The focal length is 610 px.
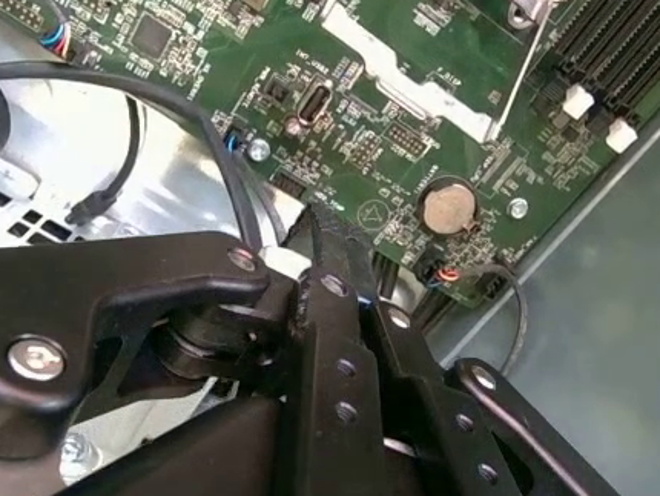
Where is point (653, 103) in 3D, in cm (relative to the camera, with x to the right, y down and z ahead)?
(11.4, -5.1, 22.6)

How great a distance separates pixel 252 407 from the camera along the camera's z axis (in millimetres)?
82

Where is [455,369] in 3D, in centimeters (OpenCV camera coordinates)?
(2.5, 2.4, 12.3)

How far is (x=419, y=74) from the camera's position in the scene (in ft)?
0.717

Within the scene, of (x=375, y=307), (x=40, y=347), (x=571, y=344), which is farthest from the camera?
(x=571, y=344)

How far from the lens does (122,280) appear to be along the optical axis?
0.088 meters

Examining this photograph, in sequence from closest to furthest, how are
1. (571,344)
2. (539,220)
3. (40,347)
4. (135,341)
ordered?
(40,347) → (135,341) → (571,344) → (539,220)

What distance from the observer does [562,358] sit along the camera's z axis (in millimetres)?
203

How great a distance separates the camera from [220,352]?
11.0 centimetres

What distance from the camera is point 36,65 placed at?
19.7cm

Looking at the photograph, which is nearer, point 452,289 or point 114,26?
point 114,26

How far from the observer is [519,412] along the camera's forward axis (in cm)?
11.4

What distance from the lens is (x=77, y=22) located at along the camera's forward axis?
8.04 inches

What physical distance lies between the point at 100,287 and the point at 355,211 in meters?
0.160

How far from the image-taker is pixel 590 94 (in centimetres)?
21.5

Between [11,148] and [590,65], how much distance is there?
0.216m

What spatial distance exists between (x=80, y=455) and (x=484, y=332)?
15.8cm

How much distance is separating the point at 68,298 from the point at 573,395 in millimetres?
160

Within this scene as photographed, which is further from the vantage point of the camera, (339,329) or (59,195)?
(59,195)

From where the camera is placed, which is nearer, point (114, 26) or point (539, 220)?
point (114, 26)

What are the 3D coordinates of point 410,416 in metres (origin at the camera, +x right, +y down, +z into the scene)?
(0.013, 0.027, 0.097)

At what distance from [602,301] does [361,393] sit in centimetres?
14.2

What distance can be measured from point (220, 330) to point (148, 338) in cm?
1.3
